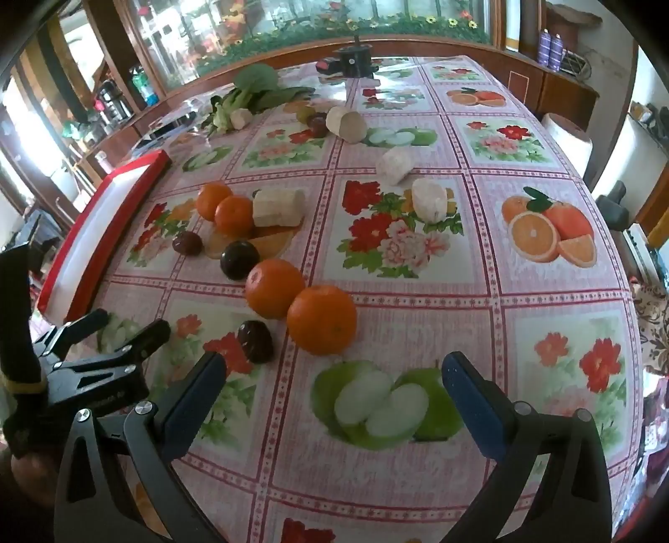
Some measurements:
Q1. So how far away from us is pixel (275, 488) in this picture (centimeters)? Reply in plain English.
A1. Depth: 10 centimetres.

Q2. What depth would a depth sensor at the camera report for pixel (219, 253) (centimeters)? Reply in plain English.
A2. It's roughly 19 centimetres from the lens.

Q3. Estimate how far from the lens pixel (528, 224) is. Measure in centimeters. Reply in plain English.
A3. I'd say 15 centimetres.

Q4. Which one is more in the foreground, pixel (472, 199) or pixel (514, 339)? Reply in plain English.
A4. Pixel (514, 339) is closest.

